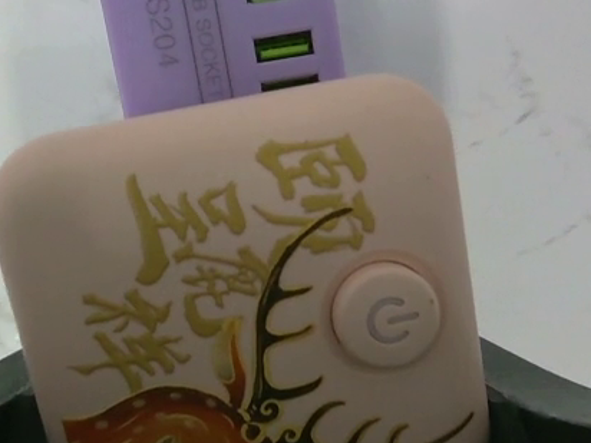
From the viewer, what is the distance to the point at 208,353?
69 millimetres

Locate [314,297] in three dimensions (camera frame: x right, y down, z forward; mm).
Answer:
(2, 9, 70)

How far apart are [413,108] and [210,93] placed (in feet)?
0.131

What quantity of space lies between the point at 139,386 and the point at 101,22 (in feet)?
0.370

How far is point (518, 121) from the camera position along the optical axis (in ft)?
0.519

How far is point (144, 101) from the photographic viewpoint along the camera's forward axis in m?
0.095

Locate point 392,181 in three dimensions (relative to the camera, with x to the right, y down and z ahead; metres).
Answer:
(0.012, -0.005, 0.070)

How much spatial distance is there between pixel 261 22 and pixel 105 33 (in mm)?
71

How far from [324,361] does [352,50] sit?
104 millimetres

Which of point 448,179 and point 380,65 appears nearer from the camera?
point 448,179

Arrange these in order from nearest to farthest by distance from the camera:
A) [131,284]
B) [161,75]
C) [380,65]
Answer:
[131,284]
[161,75]
[380,65]

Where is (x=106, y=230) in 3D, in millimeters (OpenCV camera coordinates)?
(-23, 1, 66)

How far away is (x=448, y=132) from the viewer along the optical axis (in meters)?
0.072

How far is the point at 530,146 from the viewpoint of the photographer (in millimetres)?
159

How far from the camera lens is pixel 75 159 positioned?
6.6cm

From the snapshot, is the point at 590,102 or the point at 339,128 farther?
the point at 590,102

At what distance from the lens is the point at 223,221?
2.67 inches

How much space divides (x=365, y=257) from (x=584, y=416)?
0.102 feet

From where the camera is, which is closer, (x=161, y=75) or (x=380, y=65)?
(x=161, y=75)

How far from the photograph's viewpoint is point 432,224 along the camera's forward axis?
0.235 feet

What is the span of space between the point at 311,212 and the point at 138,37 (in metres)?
0.048

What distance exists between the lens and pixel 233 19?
9.5 centimetres

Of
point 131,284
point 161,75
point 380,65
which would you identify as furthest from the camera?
point 380,65
